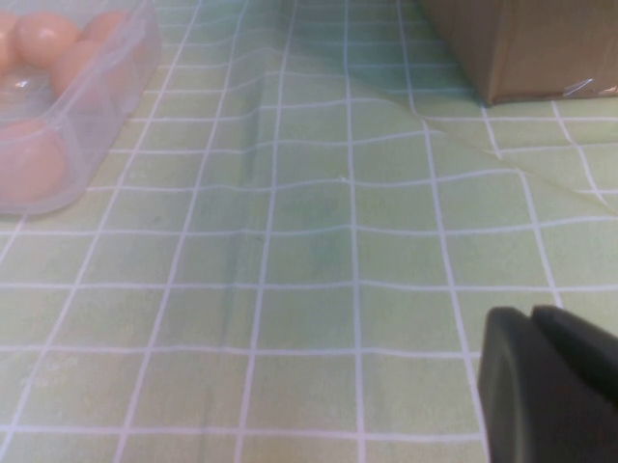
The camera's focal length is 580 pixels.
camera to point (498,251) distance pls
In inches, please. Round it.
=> Looks like 12 inches.
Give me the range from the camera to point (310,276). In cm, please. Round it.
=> The camera is 29 centimetres from point (310,276).
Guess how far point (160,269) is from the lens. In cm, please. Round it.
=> Close to 30 centimetres.
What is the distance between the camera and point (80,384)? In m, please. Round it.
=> Looks like 0.25 metres.
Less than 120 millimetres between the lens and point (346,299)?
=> Nope.
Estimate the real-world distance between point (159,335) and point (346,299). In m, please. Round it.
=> Looks like 0.09 metres.
